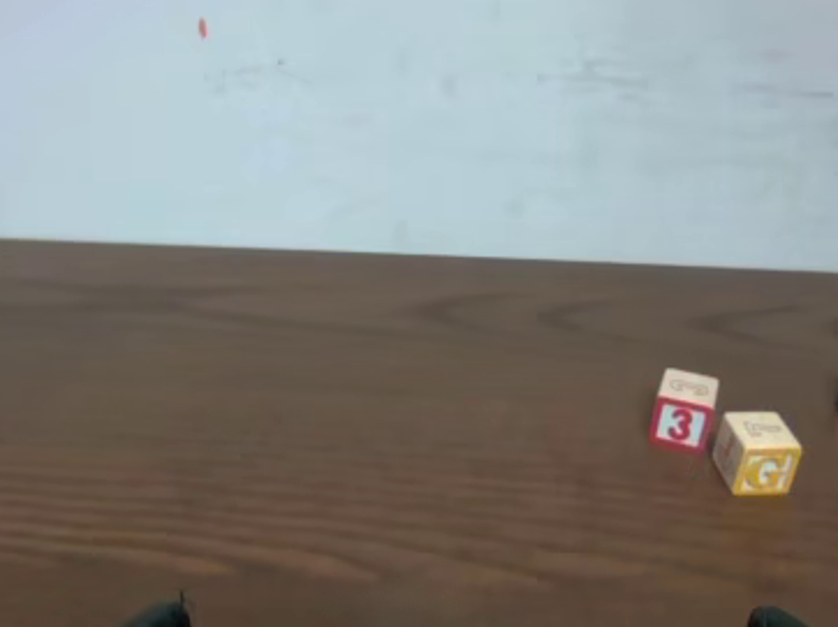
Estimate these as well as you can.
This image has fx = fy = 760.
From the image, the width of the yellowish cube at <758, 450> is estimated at 0.04 meters.
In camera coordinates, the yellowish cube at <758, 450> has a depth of 0.36 meters.
